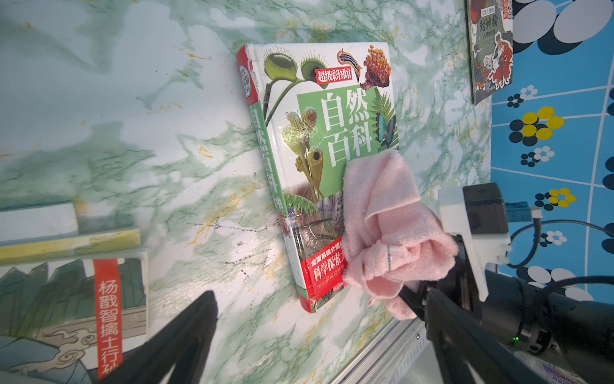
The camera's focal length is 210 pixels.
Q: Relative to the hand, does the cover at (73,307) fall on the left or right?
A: Left
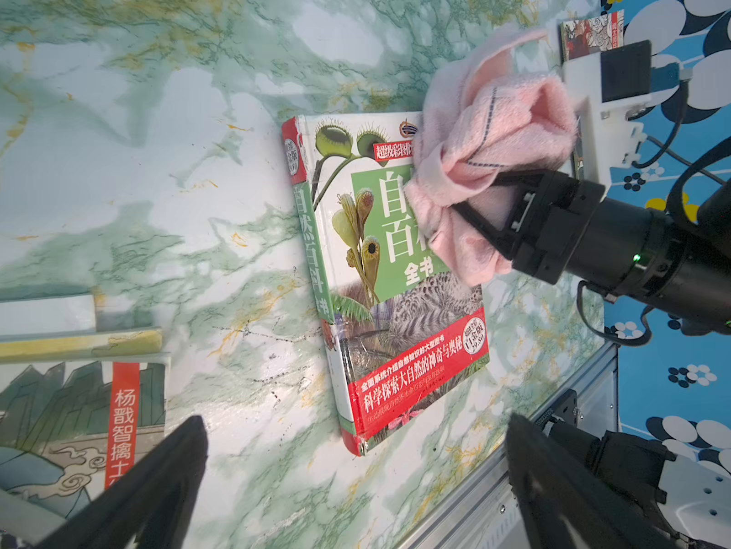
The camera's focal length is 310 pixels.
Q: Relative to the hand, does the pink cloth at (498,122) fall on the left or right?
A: Right
